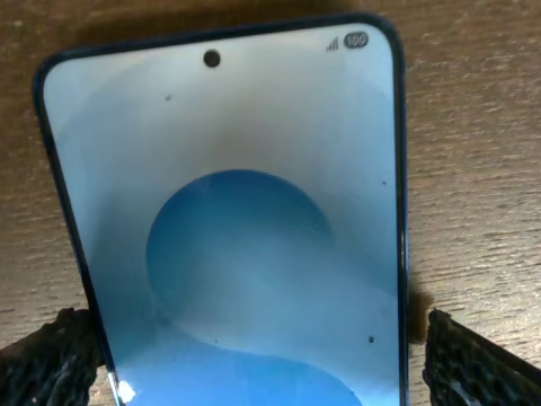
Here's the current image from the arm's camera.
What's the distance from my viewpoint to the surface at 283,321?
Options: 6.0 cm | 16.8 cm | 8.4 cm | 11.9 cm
8.4 cm

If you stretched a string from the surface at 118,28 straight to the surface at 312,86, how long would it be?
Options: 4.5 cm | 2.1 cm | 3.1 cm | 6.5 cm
4.5 cm

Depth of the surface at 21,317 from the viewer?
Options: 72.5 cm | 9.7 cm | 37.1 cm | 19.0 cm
9.7 cm

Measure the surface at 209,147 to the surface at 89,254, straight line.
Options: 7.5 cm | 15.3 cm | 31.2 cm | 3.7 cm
3.7 cm

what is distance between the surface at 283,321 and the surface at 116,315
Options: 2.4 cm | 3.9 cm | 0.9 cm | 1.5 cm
3.9 cm

